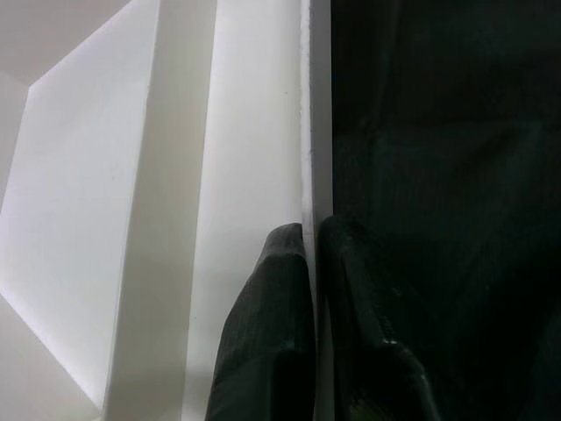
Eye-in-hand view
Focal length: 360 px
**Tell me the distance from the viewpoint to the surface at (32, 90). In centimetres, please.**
27.4 centimetres

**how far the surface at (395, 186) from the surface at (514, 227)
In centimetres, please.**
3.3 centimetres

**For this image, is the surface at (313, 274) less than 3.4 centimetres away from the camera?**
no

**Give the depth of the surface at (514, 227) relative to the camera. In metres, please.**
0.096 metres

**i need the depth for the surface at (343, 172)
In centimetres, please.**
10.7 centimetres

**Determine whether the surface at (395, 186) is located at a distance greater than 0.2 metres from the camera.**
no

